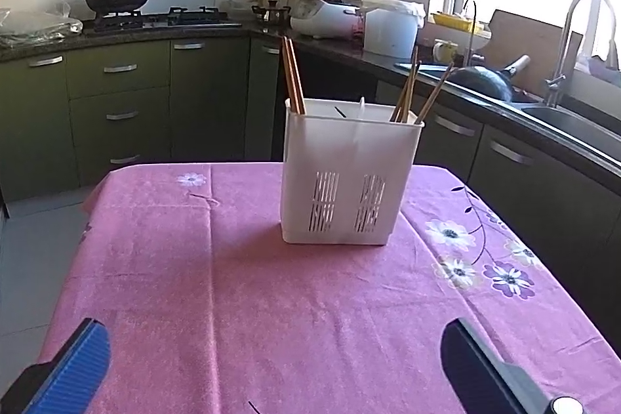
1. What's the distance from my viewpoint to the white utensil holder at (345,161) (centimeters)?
41.7 centimeters
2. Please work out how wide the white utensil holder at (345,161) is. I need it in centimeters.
13.9 centimeters
